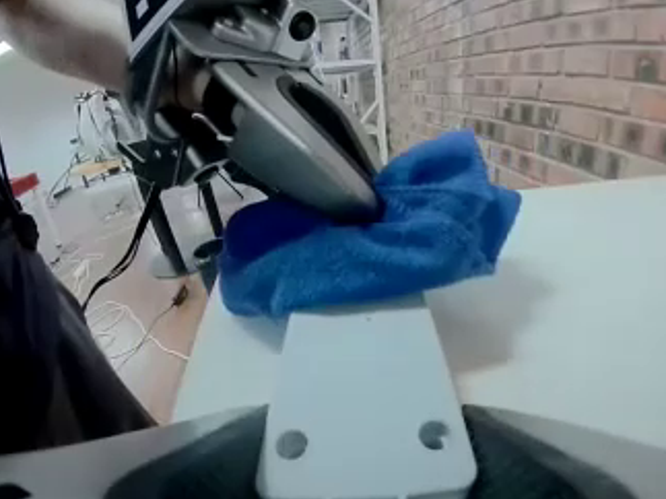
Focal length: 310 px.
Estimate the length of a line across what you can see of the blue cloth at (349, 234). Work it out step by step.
Real span ≈ 15.1 cm
Opposite edges: (221, 268), (512, 191)
Span in the image = sqrt((512 - 221)^2 + (268 - 191)^2) = 301 px
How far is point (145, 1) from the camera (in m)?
0.101
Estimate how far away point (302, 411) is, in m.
0.085
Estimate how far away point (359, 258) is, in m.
0.125
